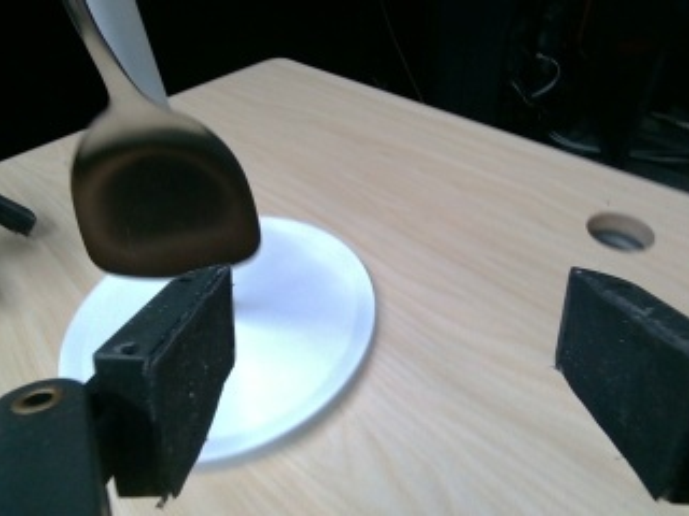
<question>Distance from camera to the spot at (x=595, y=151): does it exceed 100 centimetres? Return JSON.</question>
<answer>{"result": true}</answer>
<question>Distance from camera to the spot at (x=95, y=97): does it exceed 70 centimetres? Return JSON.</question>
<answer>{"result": true}</answer>
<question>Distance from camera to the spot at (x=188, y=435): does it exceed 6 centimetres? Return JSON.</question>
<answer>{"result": true}</answer>
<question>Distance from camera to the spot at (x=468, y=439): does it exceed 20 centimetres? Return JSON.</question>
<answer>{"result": true}</answer>
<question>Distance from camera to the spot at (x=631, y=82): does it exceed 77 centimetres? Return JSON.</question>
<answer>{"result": true}</answer>
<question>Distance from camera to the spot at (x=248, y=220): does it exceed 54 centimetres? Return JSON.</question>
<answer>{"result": false}</answer>
